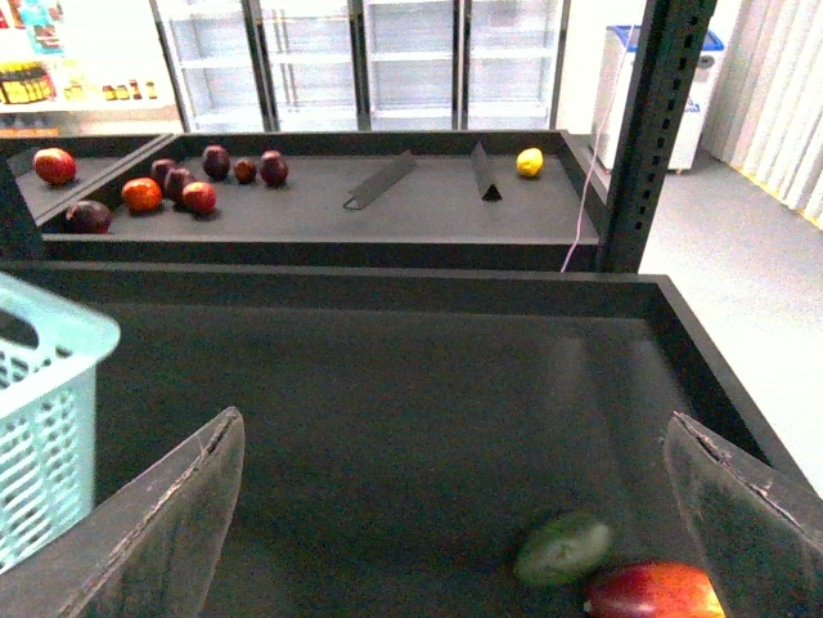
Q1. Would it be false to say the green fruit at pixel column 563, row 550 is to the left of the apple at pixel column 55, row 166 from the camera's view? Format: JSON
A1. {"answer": "yes"}

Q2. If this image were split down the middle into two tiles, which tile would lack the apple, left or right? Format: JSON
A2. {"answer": "right"}

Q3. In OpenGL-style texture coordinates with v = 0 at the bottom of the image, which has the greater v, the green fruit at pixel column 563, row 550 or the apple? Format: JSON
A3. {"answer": "the apple"}

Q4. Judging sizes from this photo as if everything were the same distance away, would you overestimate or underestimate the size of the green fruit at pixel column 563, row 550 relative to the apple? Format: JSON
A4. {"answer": "overestimate"}

